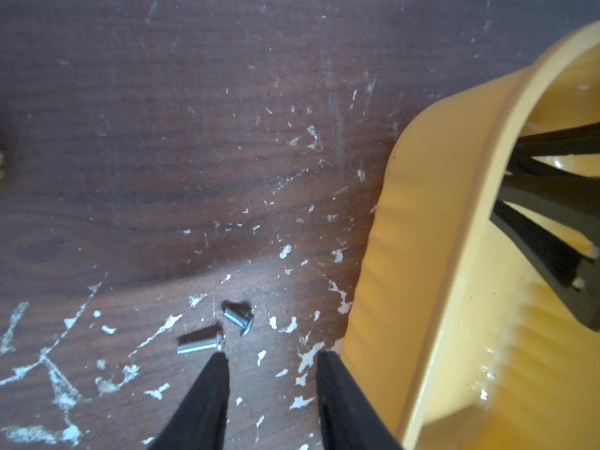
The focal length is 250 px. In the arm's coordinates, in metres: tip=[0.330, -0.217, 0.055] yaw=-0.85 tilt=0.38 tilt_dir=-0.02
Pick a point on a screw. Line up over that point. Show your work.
Screw: pixel (215, 342)
Where the gripper would land: (249, 308)
Error right in the image ≈ -0.018 m
Error up in the image ≈ -0.016 m
Image right, in the arm's axes = (cos(yaw), sin(yaw)) = (cos(-0.85), sin(-0.85)) = (0.660, -0.751)
Image up, in the arm's axes = (-sin(yaw), cos(yaw)) = (0.751, 0.660)
Move = error right × image right + error up × image up = -0.018 × (0.660, -0.751) + (-0.016) × (0.751, 0.660) = (-0.024, 0.003) m
Goal = tip + move = (0.330, -0.217) + (-0.024, 0.003) = (0.306, -0.214) m
Distance to move = √((-0.024)² + 0.003²) = 0.024 m
Lined up before moving (within 0.02 m)? 0.024 ≥ 0.02, so no
